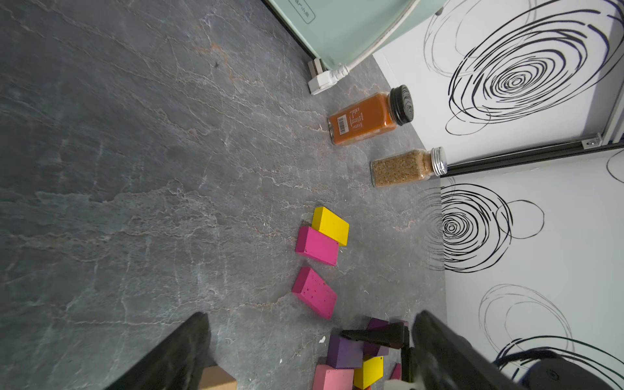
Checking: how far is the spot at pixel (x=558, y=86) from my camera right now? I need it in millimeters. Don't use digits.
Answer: five hundred forty-two millimetres
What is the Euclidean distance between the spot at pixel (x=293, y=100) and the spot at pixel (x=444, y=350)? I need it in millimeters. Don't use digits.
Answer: two hundred sixty-two millimetres
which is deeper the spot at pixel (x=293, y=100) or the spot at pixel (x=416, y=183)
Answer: the spot at pixel (x=416, y=183)
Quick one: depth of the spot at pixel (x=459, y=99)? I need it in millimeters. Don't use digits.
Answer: six hundred fifteen millimetres
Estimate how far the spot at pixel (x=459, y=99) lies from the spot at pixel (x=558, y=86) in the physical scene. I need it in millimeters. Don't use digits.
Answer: two hundred nine millimetres
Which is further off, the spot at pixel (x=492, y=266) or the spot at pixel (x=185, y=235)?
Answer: the spot at pixel (x=492, y=266)
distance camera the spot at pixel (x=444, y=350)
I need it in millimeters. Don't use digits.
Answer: seventy-three millimetres
